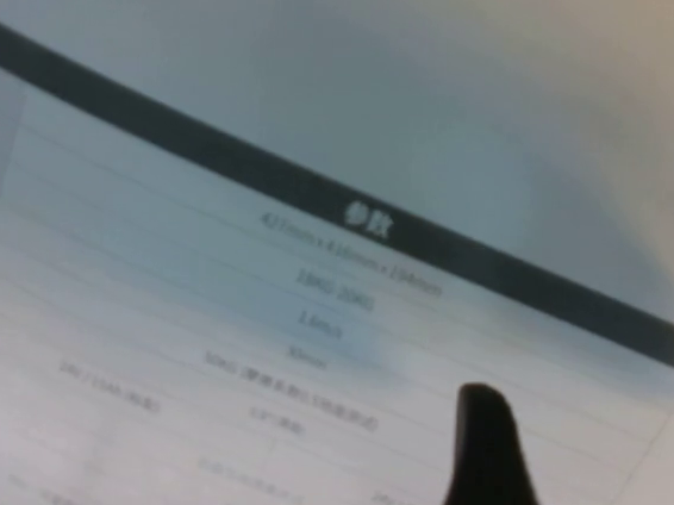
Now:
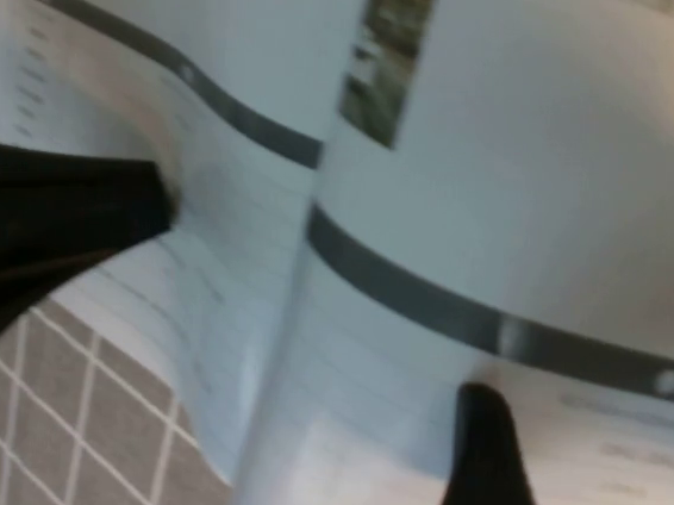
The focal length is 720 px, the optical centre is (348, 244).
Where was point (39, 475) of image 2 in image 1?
out of view
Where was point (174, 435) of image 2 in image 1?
out of view
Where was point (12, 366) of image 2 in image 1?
out of view
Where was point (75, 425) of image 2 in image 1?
out of view
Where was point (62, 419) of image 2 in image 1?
out of view
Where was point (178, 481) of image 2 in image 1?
out of view
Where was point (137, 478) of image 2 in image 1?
out of view
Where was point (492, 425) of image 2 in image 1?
on the gripper
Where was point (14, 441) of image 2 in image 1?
out of view
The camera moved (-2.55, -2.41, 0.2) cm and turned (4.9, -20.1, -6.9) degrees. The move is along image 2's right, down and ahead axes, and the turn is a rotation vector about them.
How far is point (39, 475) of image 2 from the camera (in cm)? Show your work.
In image 1: out of view, so can't triangulate
Estimated depth ≈ 33.0 cm
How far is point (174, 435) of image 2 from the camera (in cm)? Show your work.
In image 1: out of view, so can't triangulate
Estimated depth ≈ 27.0 cm
